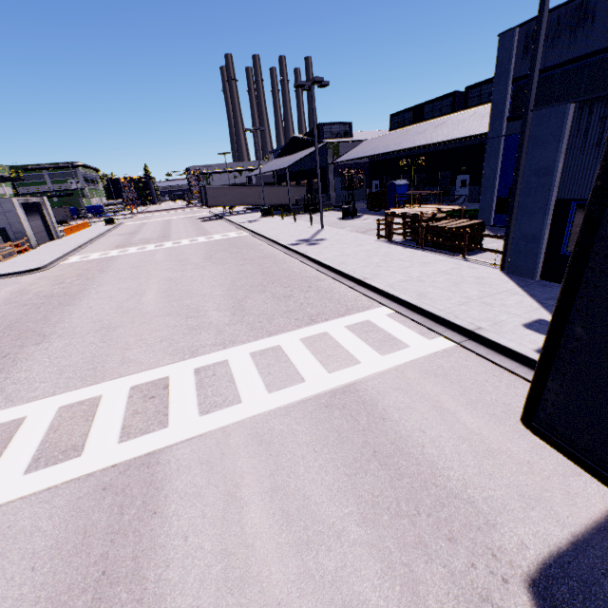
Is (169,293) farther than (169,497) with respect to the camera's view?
Yes

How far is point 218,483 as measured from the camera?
4.51 meters

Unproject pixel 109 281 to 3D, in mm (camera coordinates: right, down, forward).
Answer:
(-10435, -1199, 16328)

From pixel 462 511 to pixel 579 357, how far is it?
8.27 feet

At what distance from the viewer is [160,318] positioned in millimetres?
10734

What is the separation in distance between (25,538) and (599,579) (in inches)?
267

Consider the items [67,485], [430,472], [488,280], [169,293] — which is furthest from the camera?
[169,293]

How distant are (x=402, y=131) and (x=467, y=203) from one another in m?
11.9

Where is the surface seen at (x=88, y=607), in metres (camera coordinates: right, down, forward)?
(-2.32, 3.27, 3.28)

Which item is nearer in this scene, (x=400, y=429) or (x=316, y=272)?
(x=400, y=429)

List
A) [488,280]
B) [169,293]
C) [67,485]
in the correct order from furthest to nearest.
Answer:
1. [169,293]
2. [488,280]
3. [67,485]

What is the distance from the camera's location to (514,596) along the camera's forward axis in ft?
9.94

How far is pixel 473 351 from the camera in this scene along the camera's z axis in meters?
6.93

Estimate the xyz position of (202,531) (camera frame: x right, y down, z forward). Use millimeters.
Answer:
(-1295, 2913, 3893)

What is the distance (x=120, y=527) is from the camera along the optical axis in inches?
159

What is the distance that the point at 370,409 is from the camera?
5.61 metres

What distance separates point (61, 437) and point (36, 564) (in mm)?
2480

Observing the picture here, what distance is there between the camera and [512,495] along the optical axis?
3.94m

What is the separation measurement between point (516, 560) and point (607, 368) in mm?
2454

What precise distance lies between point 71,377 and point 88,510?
14.8 ft

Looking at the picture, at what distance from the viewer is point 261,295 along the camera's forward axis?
11906mm

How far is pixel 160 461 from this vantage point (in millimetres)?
4988

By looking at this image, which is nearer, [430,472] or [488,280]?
[430,472]
